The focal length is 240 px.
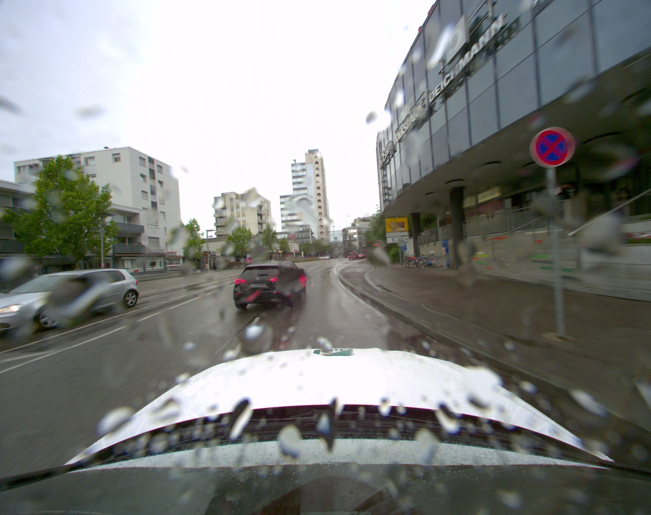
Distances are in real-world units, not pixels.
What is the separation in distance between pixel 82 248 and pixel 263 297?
24.7 meters

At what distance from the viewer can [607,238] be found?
240 inches

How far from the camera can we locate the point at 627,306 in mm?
4697

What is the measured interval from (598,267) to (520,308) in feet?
9.37

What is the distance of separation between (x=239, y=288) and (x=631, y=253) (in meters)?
9.31

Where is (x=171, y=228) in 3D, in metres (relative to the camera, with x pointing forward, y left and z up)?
(45.71, 29.67, 5.16)

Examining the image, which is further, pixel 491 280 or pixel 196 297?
pixel 196 297

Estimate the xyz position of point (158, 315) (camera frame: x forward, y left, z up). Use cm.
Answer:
(737, 520, -177)

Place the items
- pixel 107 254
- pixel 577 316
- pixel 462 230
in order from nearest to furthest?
pixel 577 316 < pixel 462 230 < pixel 107 254

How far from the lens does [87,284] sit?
779 cm

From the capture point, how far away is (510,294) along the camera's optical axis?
6508mm

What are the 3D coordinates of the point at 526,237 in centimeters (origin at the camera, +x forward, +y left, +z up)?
(1113, -896, 83)

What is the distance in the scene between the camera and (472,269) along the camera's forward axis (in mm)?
12779

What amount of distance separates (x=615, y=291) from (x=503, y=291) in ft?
6.80

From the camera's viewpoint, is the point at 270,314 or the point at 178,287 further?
the point at 178,287

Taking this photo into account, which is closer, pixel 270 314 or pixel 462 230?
pixel 270 314

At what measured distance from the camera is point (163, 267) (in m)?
36.9

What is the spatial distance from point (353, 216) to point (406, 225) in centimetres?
616

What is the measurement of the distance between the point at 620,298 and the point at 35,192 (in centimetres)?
3855

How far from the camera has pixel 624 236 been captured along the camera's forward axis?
5.77 metres

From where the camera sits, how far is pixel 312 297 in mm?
9003

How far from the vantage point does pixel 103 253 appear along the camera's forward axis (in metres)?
21.5

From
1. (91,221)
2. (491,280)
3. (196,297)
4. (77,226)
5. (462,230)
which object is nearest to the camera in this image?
(491,280)
